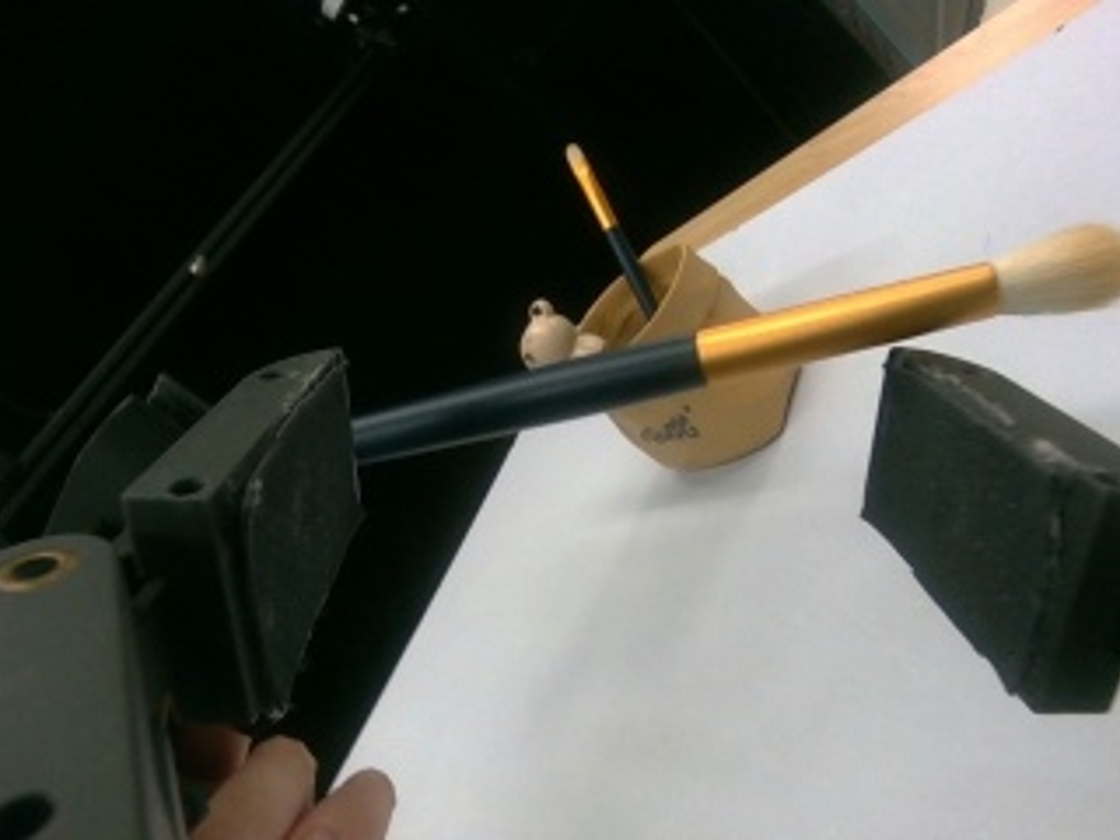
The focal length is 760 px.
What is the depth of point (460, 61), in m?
1.221
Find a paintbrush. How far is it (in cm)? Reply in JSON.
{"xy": [1069, 271], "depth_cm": 9.1}
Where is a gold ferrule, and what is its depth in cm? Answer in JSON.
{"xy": [852, 323], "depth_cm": 8.9}
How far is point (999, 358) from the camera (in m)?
0.242
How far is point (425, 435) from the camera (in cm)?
10.2
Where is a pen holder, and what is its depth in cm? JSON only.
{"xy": [701, 428], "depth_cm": 31.5}
